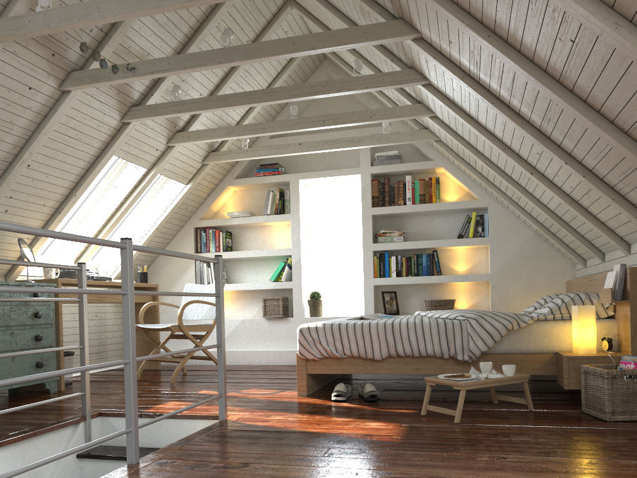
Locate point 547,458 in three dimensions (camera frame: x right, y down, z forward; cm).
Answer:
(81, 77, 187)

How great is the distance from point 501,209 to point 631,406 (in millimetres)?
2691

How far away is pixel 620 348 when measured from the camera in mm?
2877

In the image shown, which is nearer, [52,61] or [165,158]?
[52,61]

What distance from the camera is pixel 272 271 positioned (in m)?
5.63

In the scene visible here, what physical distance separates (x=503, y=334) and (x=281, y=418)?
1.28 metres

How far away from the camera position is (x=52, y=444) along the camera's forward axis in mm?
2687

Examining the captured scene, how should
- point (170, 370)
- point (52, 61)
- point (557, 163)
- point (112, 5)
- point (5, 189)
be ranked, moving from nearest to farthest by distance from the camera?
point (112, 5) < point (557, 163) < point (52, 61) < point (5, 189) < point (170, 370)

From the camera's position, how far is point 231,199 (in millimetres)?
5836

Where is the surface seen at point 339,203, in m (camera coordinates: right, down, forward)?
(0.21, -0.35, 5.69)

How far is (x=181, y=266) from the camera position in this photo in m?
5.68

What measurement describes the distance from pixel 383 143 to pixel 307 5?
1173mm

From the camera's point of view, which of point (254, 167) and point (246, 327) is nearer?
point (246, 327)

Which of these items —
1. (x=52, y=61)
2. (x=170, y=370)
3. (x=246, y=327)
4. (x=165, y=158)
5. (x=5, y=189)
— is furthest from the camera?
(x=246, y=327)

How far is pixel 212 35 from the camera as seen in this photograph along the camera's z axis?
13.5 ft

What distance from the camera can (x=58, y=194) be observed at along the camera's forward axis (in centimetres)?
403

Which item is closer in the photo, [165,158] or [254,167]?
[165,158]

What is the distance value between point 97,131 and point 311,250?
2339 millimetres

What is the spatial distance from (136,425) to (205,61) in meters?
2.03

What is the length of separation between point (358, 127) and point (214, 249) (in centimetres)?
186

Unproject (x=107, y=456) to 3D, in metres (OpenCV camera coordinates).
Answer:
(-1.09, 1.12, 2.74)

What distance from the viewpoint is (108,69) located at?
333 cm

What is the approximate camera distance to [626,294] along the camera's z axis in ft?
9.10
